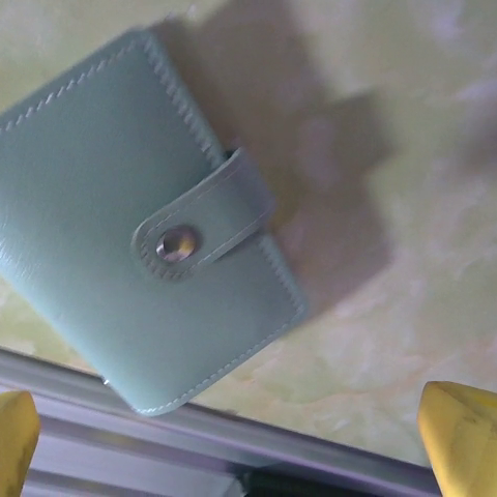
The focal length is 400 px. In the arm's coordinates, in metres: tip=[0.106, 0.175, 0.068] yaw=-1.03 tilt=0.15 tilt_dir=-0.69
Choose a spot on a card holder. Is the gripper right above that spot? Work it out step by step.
Card holder: pixel (109, 238)
Going straight down, the gripper lands at: (209, 319)
Error right in the picture ≈ -0.027 m
Error up in the picture ≈ 0.030 m
Picture right, in the arm's axes = (cos(yaw), sin(yaw)) = (cos(-1.03), sin(-1.03)) = (0.515, -0.857)
Picture up, in the arm's axes = (-sin(yaw), cos(yaw)) = (0.857, 0.515)
Move = error right * picture right + error up * picture up = -0.027 * (0.515, -0.857) + 0.030 * (0.857, 0.515) = (0.012, 0.039) m
Target = tip + move = (0.106, 0.175) + (0.012, 0.039) = (0.118, 0.214) m
Distance to move = sqrt(0.012^2 + 0.039^2) = 0.041 m
Lined up (within 0.02 m)? 0.041 >= 0.02, so no
